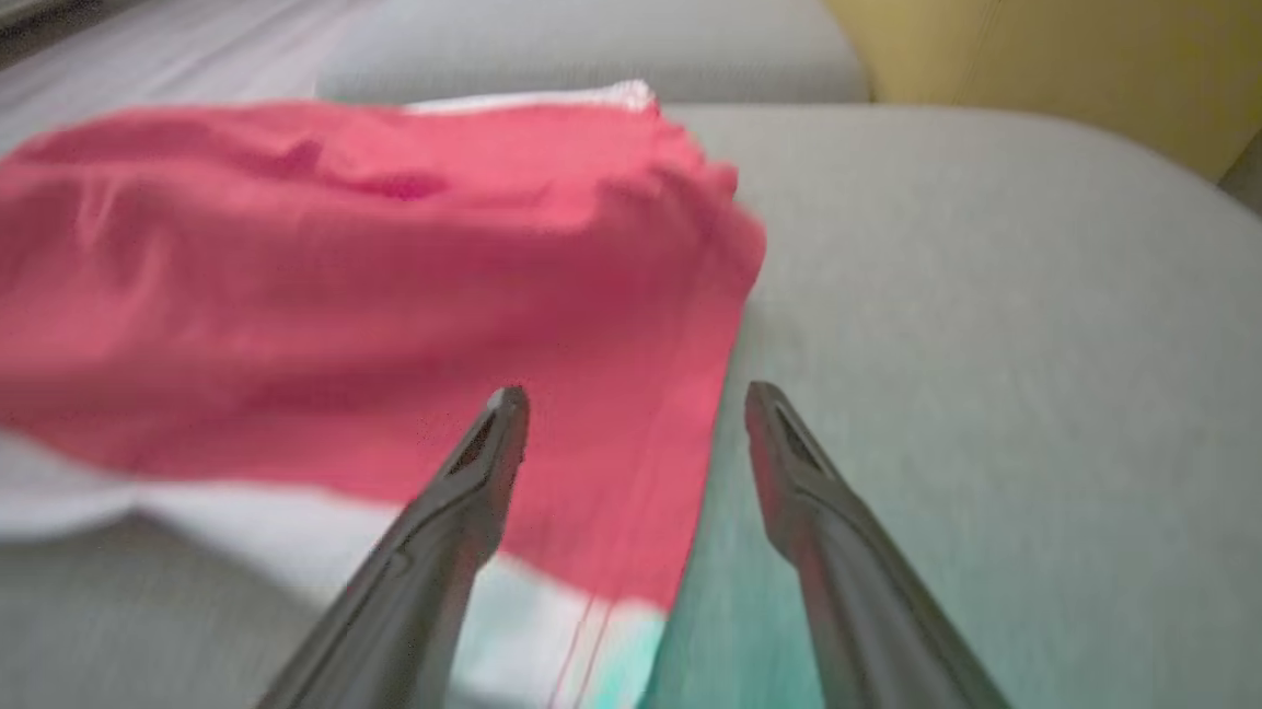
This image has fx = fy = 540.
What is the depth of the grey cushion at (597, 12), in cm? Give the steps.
Actual span ~ 48.6 cm
Edge pixels: (373, 12), (825, 12)
Apparent span = 825 - 373 = 452 px
Depth = focal length * actual span / apparent span = 540 * 48.6 / 452 = 58.1 cm
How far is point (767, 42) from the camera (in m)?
0.503
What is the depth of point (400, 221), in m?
0.128
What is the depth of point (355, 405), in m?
0.140
